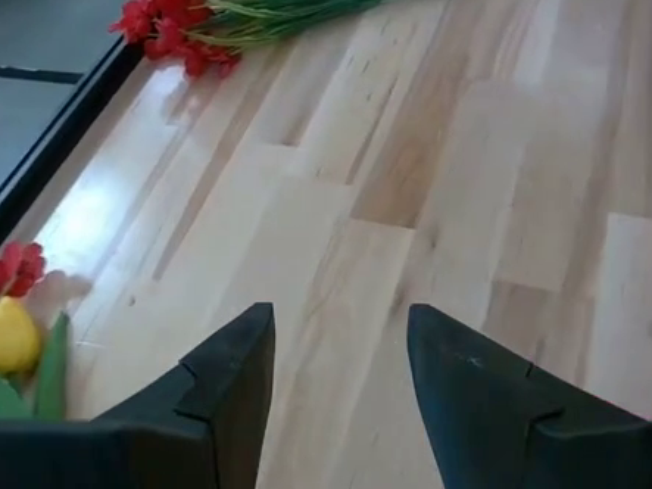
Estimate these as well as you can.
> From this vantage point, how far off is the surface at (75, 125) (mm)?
367mm
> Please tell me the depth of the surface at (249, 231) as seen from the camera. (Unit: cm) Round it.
28cm
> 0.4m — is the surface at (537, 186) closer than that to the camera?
Yes
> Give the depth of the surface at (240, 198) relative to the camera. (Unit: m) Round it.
0.30m
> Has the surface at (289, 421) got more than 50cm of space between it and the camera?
No
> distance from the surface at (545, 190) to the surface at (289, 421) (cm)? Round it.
17cm
